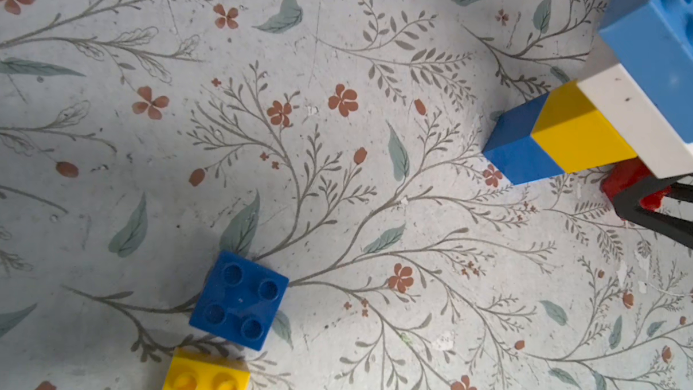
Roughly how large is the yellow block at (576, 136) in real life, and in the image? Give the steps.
True size: about 4.1 cm
Opposite edges: (546, 101), (601, 165)
Size in pixels = sqrt((601 - 546)^2 + (165 - 101)^2) = 84 px
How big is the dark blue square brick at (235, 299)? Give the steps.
True size: about 3.1 cm
Opposite edges: (205, 286), (274, 317)
Size in pixels = sqrt((274 - 205)^2 + (317 - 286)^2) = 76 px
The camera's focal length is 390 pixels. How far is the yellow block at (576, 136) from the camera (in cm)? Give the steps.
Depth = focal length * true size / size in pixels = 390 * 4.1 / 84 = 19.0 cm
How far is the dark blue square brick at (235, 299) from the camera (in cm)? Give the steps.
Depth = focal length * true size / size in pixels = 390 * 3.1 / 76 = 15.9 cm
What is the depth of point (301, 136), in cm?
19.8
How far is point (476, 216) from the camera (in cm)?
23.6
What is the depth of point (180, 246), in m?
0.17
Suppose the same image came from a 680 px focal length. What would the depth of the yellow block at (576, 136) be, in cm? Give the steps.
Depth = focal length * true size / size in pixels = 680 * 4.1 / 84 = 33.2 cm
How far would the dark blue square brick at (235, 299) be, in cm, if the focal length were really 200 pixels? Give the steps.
Depth = focal length * true size / size in pixels = 200 * 3.1 / 76 = 8.2 cm
